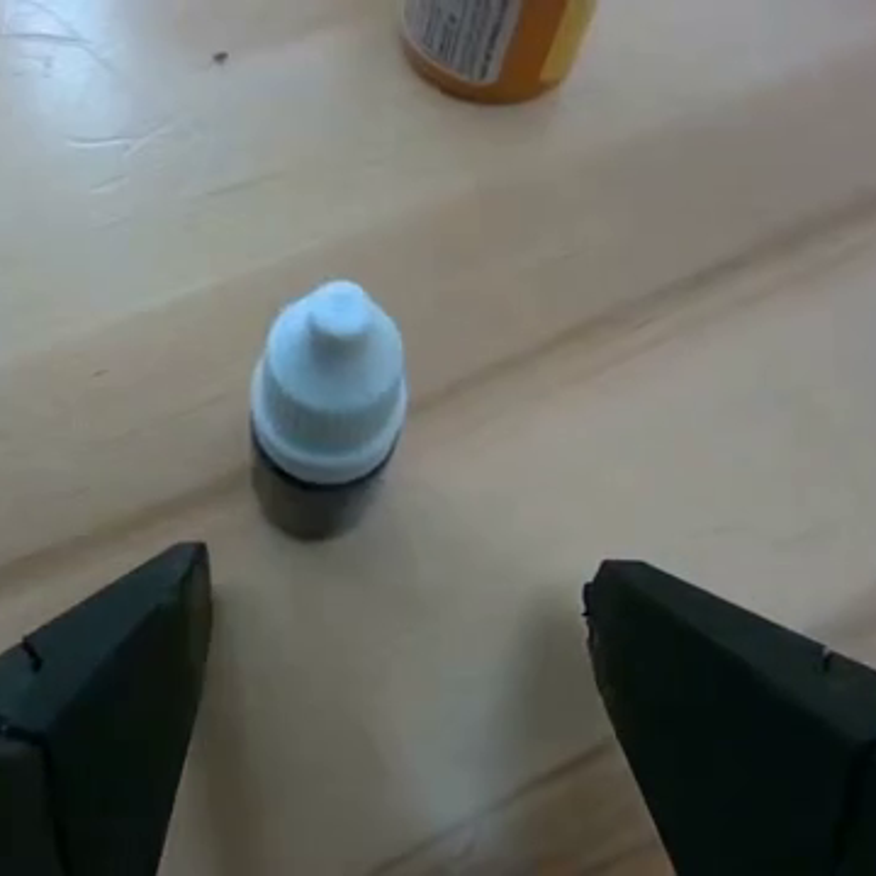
For the gripper to line up with the yellow bottle located at x=502, y=40, what vertical move in the gripper frame is needed? Tell me briefly.
2.9 inches up in the wrist view.
How much does the wrist need to advance for the fingertips to be even with the yellow bottle located at x=502, y=40? Answer in a sentence.
That'd be 2.0 inches.
What about the small dark bottle located at x=324, y=439, within 0.7 inches of the jaw tips? Reply YES or NO.
NO
